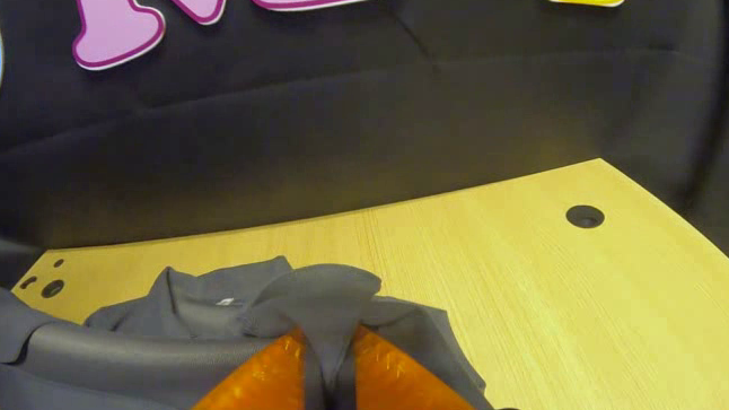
Question: please estimate depth for the spot at (573, 32)
[a] 151 centimetres [b] 17 centimetres [c] 73 centimetres [d] 35 centimetres
Answer: d

Question: What is the distance between the camera and the spot at (439, 125)?
[a] 27 centimetres [b] 44 centimetres
Answer: b

Question: Between the spot at (517, 304) and the spot at (63, 264), which is further from where the shot was taken?
[a] the spot at (517, 304) [b] the spot at (63, 264)
Answer: b

Question: camera to the spot at (242, 6) distance pls
[a] 29 centimetres [b] 15 centimetres [c] 55 centimetres
Answer: a

